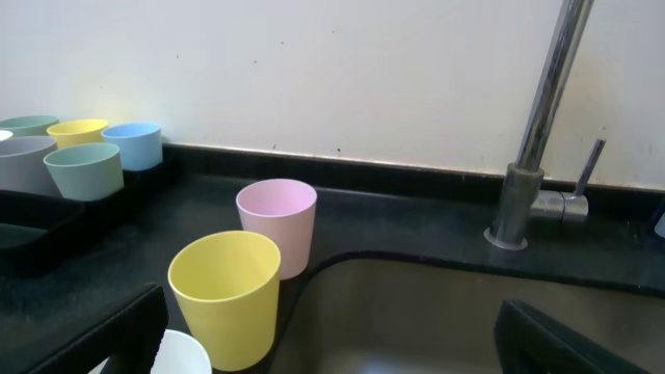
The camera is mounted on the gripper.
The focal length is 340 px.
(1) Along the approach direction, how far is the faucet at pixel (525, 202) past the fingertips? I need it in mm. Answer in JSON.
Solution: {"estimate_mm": 256}
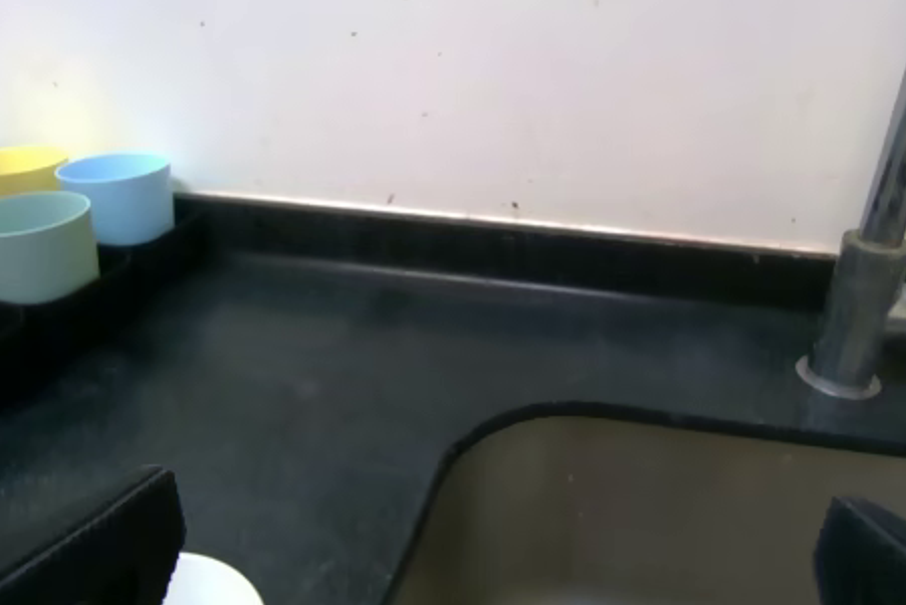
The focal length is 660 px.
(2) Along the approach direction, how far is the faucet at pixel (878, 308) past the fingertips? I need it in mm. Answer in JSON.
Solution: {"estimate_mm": 256}
